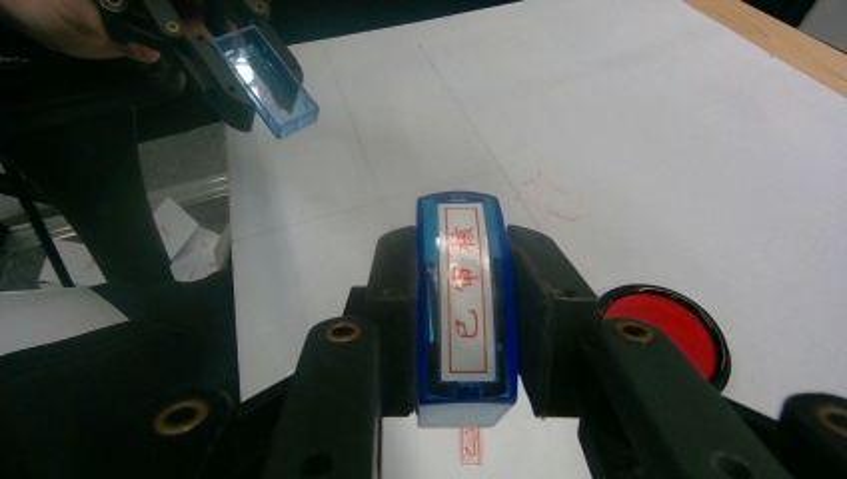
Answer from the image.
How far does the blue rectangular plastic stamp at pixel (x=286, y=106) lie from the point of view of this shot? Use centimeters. That's 19.4 cm.
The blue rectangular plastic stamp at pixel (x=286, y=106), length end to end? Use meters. That's around 0.055 m.
